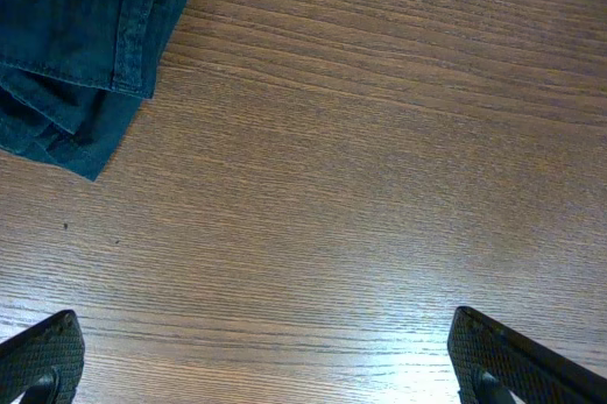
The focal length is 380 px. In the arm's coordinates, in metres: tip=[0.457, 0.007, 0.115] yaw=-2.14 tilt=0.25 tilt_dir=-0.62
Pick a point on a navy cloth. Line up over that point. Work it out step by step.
Navy cloth: at (28, 58)
Spot straight below the gripper: (264, 210)
Gap right in the image ≈ -0.101 m
Gap up in the image ≈ 0.076 m
Image right, in the arm's axes = (cos(yaw), sin(yaw)) = (cos(-2.14), sin(-2.14)) = (-0.539, -0.842)
Image up, in the arm's axes = (-sin(yaw), cos(yaw)) = (0.842, -0.539)
Move = gap right × image right + gap up × image up = -0.101 × (-0.539, -0.842) + 0.076 × (0.842, -0.539) = (0.118, 0.044) m
New position = tip + move = (0.457, 0.007) + (0.118, 0.044) = (0.575, 0.051) m
Distance to move = √(0.118² + 0.044²) = 0.126 m
Lined up already (within 0.02 m)? 0.126 ≥ 0.02, so no
